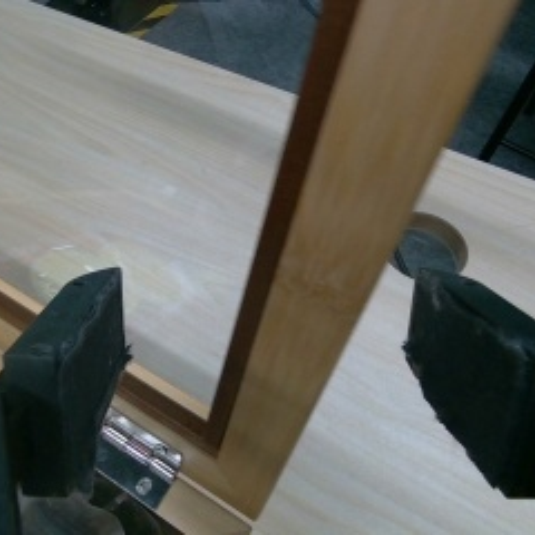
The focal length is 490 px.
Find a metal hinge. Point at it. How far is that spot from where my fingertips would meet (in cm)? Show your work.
Where the fingertips would meet: at (262, 295), depth ~ 11.2 cm
Metal hinge: at (137, 462), depth ~ 15.6 cm
Ahead = object depth - fingertip depth = 15.6 - 11.2 = 4.4 cm
Right of the fingertips ~ -3.7 cm
Down from the fingertips ~ 5.7 cm
Distance = sqrt(ahead**2 + right**2 + down**2) = sqrt(4.4**2 + (-3.7)**2 + 5.7**2) = 8.1 cm
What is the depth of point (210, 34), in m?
1.436
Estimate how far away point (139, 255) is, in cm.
28.4
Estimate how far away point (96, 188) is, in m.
0.313
